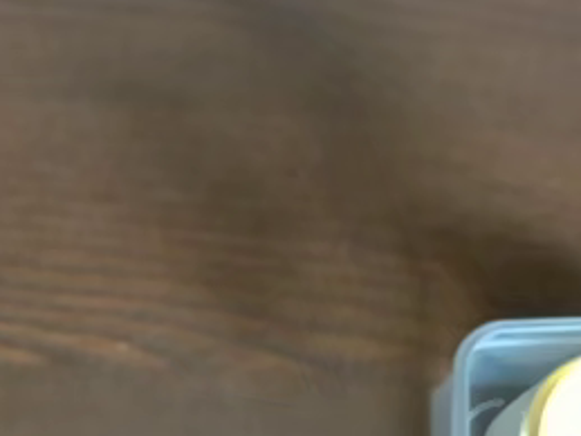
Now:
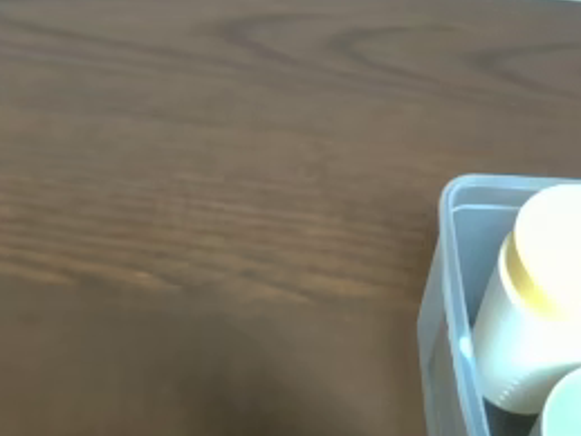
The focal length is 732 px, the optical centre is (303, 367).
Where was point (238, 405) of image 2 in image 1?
out of view
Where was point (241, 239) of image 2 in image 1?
[232, 286]
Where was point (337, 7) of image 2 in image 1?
out of view
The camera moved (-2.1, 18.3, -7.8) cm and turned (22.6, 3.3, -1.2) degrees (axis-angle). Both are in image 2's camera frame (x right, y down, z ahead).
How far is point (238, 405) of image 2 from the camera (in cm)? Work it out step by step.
Match in image 1: out of view, so can't triangulate
Depth ≈ 38.0 cm
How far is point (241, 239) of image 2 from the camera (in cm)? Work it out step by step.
Match in image 1: (232, 286)
Lens distortion: small
Without the rotation = (232, 286) rotated by (-22.6, -3.3, 1.2) degrees = (184, 579)
Disparity in y = 579 − 239 = 340 px
Pixels from centre = 579 − 367 = 212 px
Depth = (focal length × move down − pixels from centre × move ahead) / disparity = (732 × 18.3 − 212 × (-7.8)) / 340 = (13395.6 − (-1653.6)) / 340 = 15049.2 / 340 = 44.3 cm
